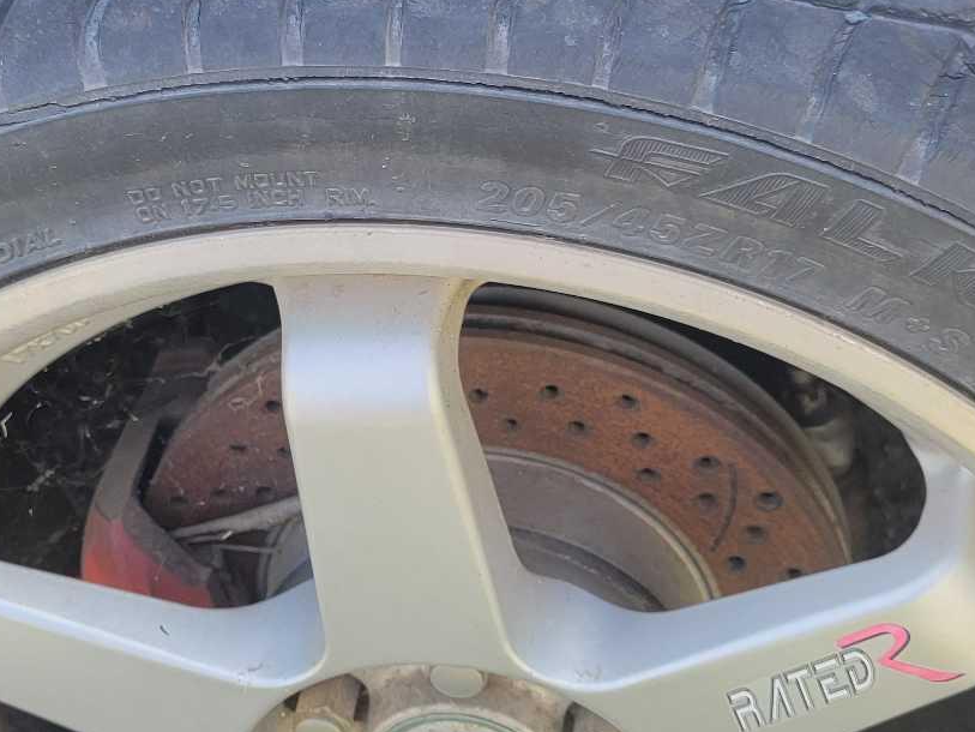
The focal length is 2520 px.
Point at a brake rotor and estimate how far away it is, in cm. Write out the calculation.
Position in the image: (575, 425)
Edges: (191, 411), (829, 473)
Apparent size = √((829 − 191)² + (473 − 411)²) = 641 px
Actual size ≈ 24.0 cm
Distance = focal length × actual size ÷ apparent size = 2520 × 24.0 ÷ 641 = 94.4 cm
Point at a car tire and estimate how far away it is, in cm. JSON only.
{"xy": [519, 84], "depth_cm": 74.1}
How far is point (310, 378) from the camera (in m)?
0.805
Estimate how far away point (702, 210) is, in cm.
74.8
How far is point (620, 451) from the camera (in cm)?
94.1
